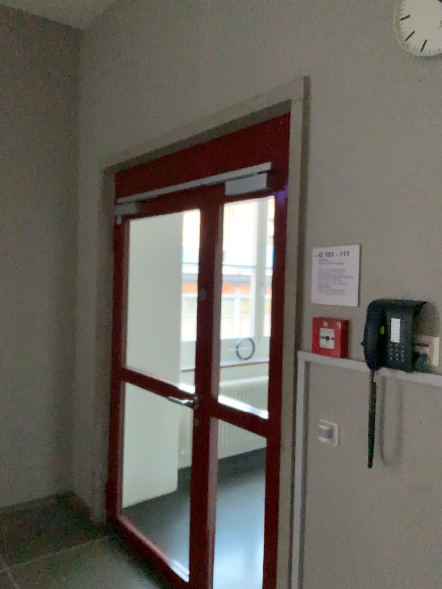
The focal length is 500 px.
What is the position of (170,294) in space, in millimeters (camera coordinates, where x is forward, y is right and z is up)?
(3832, -384, -50)

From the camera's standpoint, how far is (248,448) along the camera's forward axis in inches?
179

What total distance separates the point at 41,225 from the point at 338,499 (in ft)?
8.90

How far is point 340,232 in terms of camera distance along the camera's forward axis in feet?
5.73

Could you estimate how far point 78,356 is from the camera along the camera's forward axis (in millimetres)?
3557

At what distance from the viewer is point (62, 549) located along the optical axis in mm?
3021

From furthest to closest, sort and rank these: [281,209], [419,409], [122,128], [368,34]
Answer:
[122,128], [281,209], [368,34], [419,409]

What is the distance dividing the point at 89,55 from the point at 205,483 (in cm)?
298

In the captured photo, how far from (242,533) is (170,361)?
4.30 ft

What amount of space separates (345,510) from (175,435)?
235cm

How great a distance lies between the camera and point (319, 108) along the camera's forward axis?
183 centimetres

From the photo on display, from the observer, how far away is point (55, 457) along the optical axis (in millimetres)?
3639

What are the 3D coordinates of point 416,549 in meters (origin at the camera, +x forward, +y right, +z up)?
(1.50, 0.59, -0.79)

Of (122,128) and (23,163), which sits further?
(23,163)

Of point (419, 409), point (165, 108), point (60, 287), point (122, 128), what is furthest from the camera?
point (60, 287)

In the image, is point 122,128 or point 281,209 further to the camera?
point 122,128

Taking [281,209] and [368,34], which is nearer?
[368,34]

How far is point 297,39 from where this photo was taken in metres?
1.91

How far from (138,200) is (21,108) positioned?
119cm

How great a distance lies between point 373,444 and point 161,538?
2.05 metres

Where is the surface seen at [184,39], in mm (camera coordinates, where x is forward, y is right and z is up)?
(2566, -185, 1286)

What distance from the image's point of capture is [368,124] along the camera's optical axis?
1.66 m

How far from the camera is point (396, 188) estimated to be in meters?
1.57
